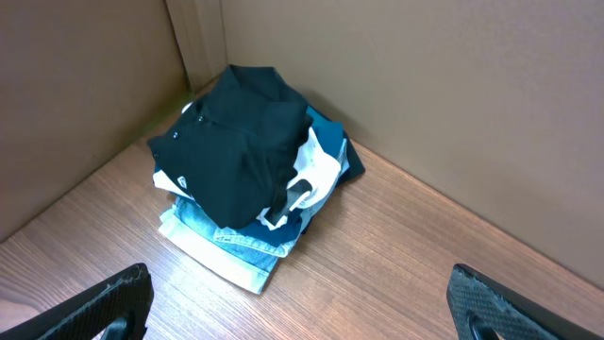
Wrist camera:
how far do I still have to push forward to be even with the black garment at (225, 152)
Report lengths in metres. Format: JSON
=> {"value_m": 0.287}
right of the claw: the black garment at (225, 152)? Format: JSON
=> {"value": false}
